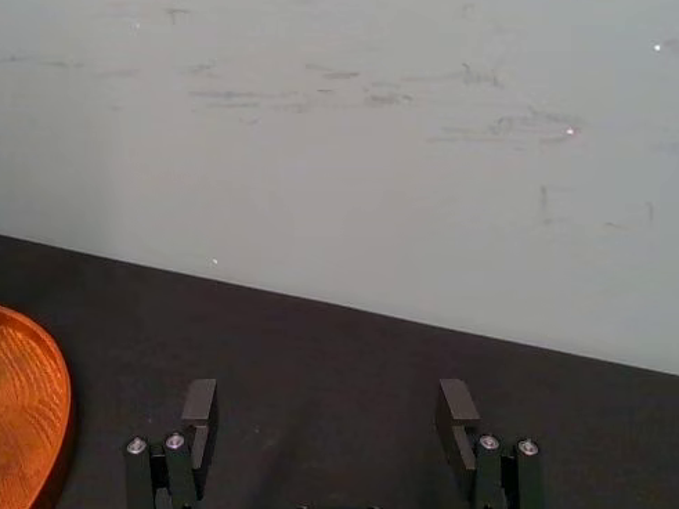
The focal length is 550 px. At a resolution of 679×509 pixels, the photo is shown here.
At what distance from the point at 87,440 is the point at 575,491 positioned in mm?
267

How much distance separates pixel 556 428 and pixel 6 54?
0.518 m

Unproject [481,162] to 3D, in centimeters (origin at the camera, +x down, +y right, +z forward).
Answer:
(-6.1, 9.4, 36.3)

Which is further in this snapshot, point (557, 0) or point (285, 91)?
point (285, 91)

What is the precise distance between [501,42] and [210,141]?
0.734ft

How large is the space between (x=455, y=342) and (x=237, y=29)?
0.894ft

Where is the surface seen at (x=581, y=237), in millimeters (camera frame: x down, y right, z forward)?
(-12, 158, 365)

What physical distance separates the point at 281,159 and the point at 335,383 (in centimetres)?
16.9

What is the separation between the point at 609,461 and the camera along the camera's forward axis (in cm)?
30.8

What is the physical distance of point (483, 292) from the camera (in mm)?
404

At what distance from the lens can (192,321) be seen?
16.35 inches

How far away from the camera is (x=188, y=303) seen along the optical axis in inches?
17.21

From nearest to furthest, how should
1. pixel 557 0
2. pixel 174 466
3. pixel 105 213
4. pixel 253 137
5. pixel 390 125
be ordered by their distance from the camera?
pixel 174 466 → pixel 557 0 → pixel 390 125 → pixel 253 137 → pixel 105 213

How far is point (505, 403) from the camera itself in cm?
34.6

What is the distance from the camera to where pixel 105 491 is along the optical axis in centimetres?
27.8

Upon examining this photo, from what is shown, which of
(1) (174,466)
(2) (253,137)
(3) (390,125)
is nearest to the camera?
(1) (174,466)

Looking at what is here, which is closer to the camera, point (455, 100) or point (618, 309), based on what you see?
point (455, 100)

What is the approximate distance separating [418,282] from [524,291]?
76 mm

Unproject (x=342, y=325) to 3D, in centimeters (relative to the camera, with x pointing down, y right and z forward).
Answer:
(5.4, 0.2, 41.6)

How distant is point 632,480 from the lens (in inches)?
11.70

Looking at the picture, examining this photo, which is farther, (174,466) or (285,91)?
(285,91)

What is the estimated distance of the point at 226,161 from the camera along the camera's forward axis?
1.396 feet

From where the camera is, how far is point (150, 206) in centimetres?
47.1
